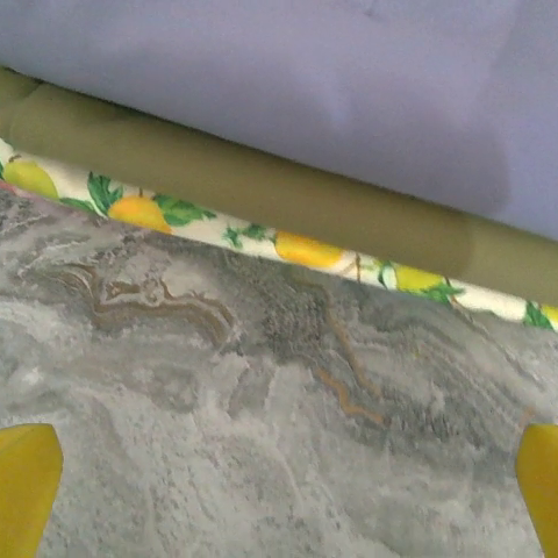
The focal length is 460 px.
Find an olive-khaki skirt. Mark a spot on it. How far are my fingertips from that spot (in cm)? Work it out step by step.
Where the fingertips would meet: pixel (287, 451), depth ≈ 9.3 cm
Olive-khaki skirt: pixel (251, 185), depth ≈ 13.6 cm
Ahead = object depth - fingertip depth = 13.6 - 9.3 = 4.3 cm
Right of the fingertips ≈ -1.0 cm
Down from the fingertips ≈ -6.3 cm
Straight-line distance = √(ahead² + right² + down²) = √(4.3² + (-1.0)² + (-6.3)²) = 7.7 cm
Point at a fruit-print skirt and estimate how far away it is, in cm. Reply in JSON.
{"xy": [287, 247], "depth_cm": 15.3}
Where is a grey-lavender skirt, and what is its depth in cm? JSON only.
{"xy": [369, 94], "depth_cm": 11.9}
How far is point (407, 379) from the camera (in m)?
0.159
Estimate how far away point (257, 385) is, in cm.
15.8
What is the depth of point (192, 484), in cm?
14.1
